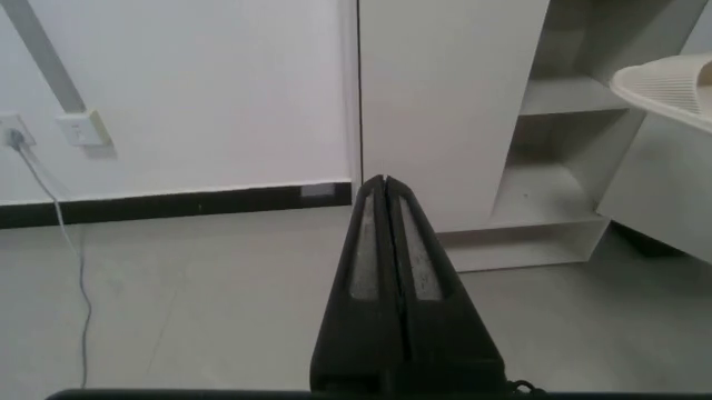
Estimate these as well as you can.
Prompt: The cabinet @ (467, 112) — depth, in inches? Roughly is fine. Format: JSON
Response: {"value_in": 18}

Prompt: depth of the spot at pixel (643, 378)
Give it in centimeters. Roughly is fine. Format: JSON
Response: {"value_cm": 54}

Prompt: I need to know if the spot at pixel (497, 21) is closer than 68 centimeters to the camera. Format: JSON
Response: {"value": true}

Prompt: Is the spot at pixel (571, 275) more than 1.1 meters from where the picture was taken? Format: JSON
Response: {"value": false}

